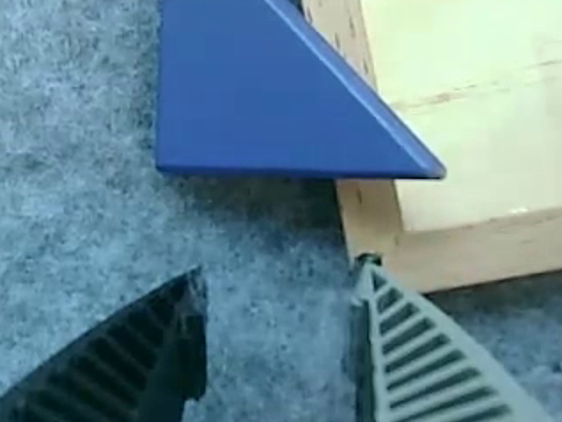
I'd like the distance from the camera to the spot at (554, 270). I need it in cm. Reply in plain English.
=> Maybe 13.4 cm.
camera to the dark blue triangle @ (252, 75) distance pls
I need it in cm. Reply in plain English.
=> Looks like 12.2 cm.
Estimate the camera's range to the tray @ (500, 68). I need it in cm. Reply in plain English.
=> Estimated at 13.5 cm.
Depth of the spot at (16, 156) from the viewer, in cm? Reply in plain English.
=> I'd say 13.9 cm.
